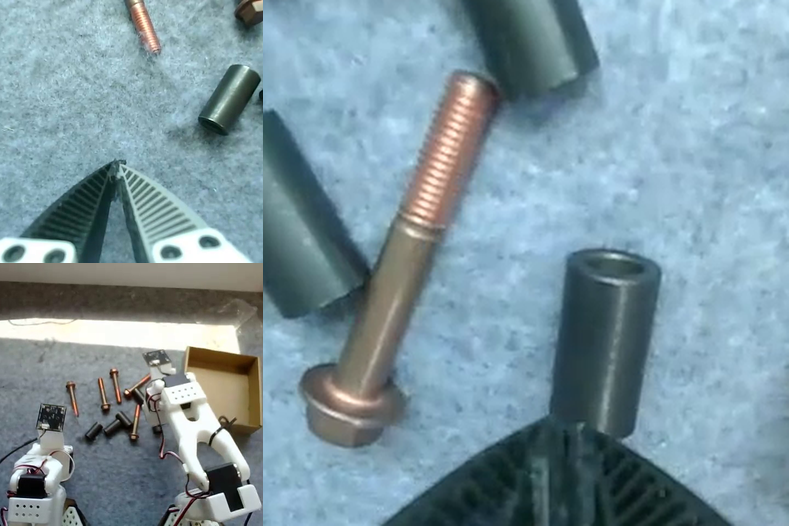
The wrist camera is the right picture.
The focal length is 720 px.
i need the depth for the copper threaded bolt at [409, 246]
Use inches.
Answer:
Close to 5.5 in.
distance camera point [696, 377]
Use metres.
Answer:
0.147 m, roughly.
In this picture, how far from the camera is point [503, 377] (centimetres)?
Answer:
I'd estimate 15.4 cm.
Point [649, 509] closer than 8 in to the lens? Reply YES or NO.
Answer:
YES
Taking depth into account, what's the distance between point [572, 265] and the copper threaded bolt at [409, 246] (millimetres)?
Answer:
Around 31 mm, point to point.
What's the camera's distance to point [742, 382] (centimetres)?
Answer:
Looks like 14.6 cm.
